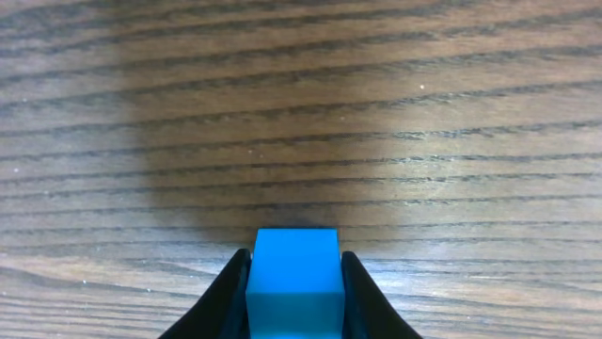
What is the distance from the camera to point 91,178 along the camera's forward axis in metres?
0.10

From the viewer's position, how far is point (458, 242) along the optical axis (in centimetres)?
10.4

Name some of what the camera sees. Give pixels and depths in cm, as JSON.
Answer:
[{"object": "blue cube", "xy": [293, 273], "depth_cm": 8.2}]

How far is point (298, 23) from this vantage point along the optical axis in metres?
0.08

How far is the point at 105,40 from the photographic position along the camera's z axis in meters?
0.08

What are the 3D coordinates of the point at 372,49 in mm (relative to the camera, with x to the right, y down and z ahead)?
(19, -32, 80)

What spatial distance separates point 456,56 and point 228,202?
0.258 ft

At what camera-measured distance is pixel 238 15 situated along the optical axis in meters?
0.08

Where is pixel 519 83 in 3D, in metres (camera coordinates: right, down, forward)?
(0.060, -0.024, 0.083)

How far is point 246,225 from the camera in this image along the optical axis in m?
0.10

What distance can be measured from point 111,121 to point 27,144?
0.094ft

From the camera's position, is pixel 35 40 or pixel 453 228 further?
pixel 453 228

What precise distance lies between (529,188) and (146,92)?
0.12m

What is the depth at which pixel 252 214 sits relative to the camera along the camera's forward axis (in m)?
0.10

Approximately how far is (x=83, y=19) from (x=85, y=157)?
40 millimetres

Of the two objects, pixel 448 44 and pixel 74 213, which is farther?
pixel 74 213

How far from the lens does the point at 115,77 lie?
0.281 ft
